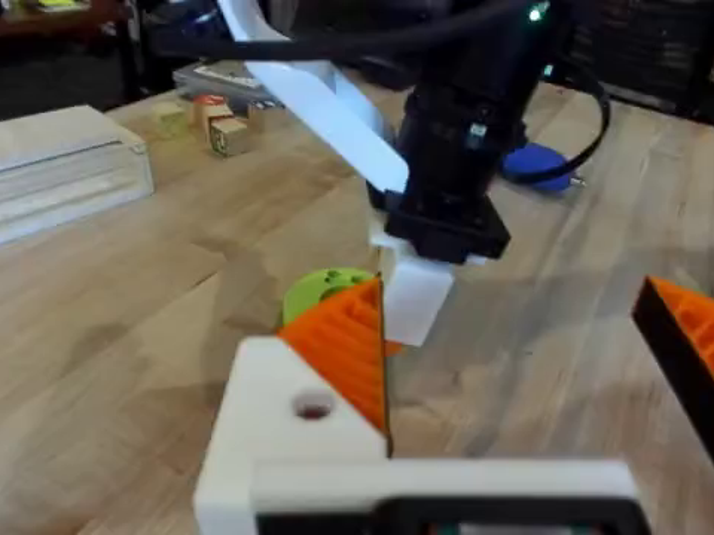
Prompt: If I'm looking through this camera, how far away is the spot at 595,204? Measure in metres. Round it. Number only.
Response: 0.59

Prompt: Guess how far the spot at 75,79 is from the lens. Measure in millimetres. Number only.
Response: 2934

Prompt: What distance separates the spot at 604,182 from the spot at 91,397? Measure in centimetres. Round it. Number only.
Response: 58

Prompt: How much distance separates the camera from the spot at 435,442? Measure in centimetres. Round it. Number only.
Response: 33

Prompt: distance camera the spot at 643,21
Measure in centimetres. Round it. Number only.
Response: 156

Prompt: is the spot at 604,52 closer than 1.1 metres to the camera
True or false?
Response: False.

